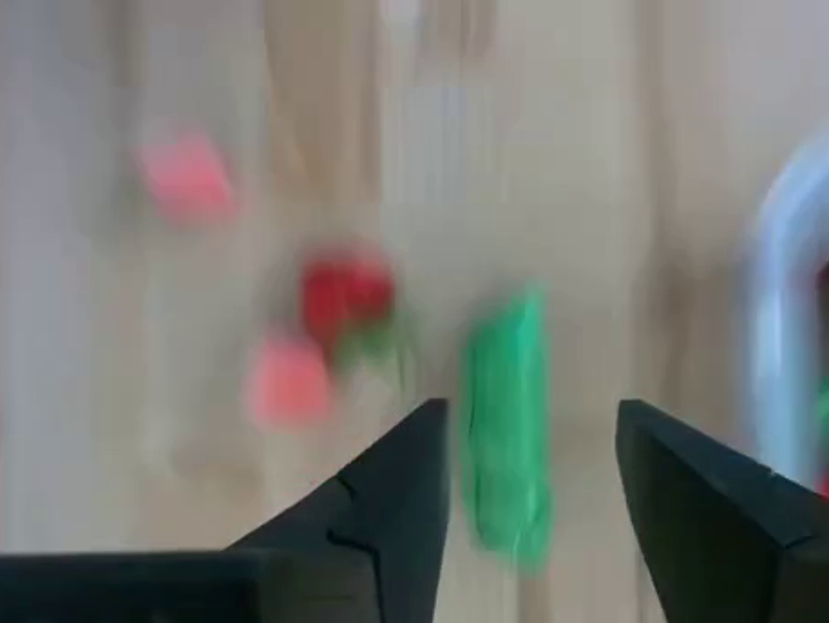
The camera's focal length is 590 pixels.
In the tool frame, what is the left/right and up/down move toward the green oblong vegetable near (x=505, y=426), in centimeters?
left 0.7 / down 4.0
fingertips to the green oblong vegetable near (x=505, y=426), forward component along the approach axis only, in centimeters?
7.0
